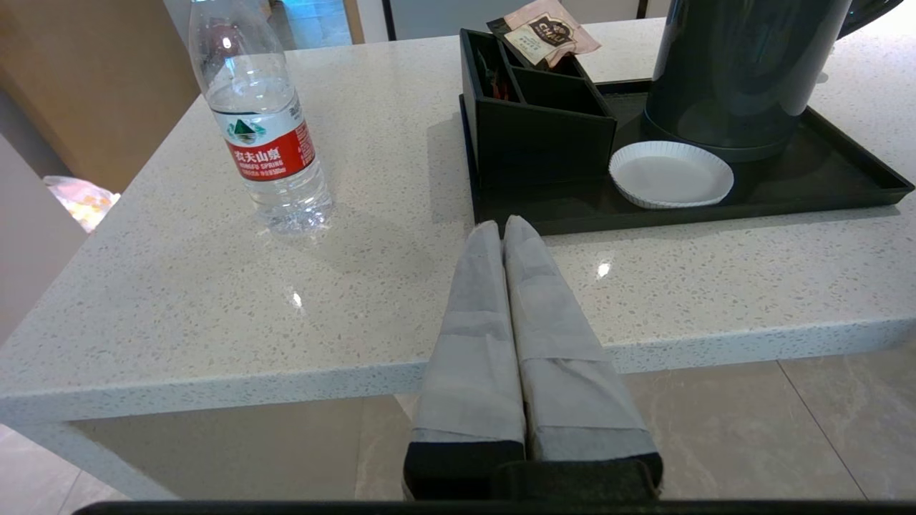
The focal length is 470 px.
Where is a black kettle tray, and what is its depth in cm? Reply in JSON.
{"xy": [837, 187], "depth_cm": 40.9}
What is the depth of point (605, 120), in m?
0.390
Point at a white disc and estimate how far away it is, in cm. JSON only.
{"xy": [672, 174], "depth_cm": 43.3}
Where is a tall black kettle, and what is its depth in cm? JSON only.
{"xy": [744, 68], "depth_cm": 39.0}
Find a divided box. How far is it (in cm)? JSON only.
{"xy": [537, 121], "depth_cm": 38.5}
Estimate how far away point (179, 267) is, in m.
0.397
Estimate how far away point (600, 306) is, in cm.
33.3
